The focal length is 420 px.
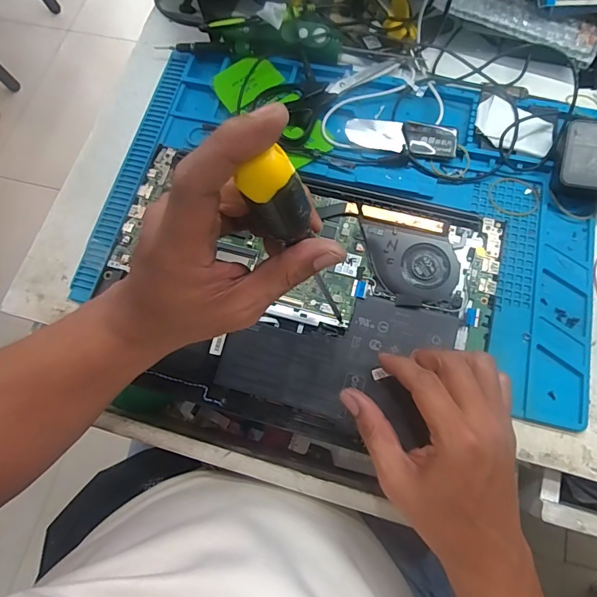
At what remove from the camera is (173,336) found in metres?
0.259

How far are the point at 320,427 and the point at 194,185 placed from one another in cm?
24.2

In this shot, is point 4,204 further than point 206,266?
Yes

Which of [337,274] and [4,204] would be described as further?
[4,204]

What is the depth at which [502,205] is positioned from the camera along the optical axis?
0.393m

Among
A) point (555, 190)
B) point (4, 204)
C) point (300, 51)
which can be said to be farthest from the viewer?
point (4, 204)

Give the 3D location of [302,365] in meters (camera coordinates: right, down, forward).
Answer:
(0.005, 0.055, 0.362)

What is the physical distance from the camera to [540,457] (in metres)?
0.343

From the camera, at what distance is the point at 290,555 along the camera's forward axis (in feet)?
1.032

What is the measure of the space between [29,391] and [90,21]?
1.724m

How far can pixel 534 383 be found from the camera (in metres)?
0.353

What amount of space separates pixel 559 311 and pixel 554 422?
0.315 ft

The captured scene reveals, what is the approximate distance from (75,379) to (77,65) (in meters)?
1.619

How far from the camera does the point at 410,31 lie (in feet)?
1.396

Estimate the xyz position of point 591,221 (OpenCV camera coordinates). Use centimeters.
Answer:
(28.3, -7.5, 37.6)

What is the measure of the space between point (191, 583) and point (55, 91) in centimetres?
167.9

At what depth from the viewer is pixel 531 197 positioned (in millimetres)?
390

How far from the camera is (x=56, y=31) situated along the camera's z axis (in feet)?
4.813

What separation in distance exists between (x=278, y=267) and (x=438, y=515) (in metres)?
0.189

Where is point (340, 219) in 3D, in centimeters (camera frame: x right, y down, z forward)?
(4.2, -7.8, 39.1)

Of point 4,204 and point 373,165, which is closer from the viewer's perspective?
point 373,165

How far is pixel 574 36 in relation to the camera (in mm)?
384

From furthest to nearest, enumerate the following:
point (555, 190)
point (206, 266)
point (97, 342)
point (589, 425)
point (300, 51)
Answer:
1. point (300, 51)
2. point (555, 190)
3. point (589, 425)
4. point (97, 342)
5. point (206, 266)
